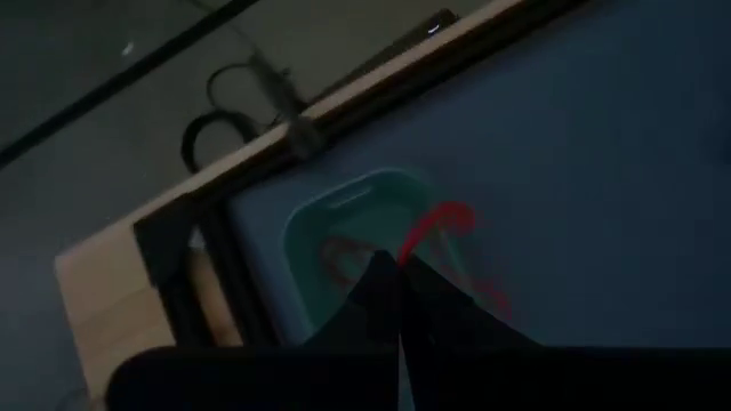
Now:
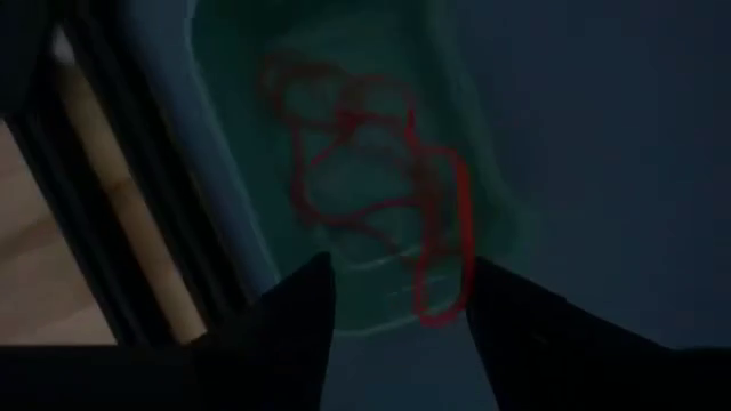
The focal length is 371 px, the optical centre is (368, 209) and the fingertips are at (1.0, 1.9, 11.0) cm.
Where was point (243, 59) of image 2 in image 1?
[311, 244]
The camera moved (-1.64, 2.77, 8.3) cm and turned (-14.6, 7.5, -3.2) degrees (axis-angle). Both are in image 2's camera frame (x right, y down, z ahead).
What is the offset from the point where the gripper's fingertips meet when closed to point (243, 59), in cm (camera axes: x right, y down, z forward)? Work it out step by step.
Match in image 1: (311, 244)
Lens distortion: small
Corrected for the turn = (311, 244) rotated by (14.6, -7.5, 3.2) degrees = (260, 144)
Disparity in y = 144 - 59 = 85 px
Pixels from centre = 144 - 209 = -65 px
Depth = (focal length * move down - pixels from centre * move ahead) / disparity = (371 * 2.77 - (-65) * 8.3) / 85 = (1027.67 - (-539.5)) / 85 = 1567.17 / 85 = 18.4 cm
Right of the camera = (x - centre x) * depth / focal length = (243 - 368) * 18.4 / 371 = -6.2 cm
Down from the camera = (y - centre y) * depth / focal length = (59 - 209) * 18.4 / 371 = -7.4 cm
From the fingertips = (right, down, depth) - fingertips = (-6.2, -7.4, 18.4) - (1.0, 1.9, 11.0) = (-7.2, -9.3, 7.4) cm
Would the fingertips close on that exact spot? no
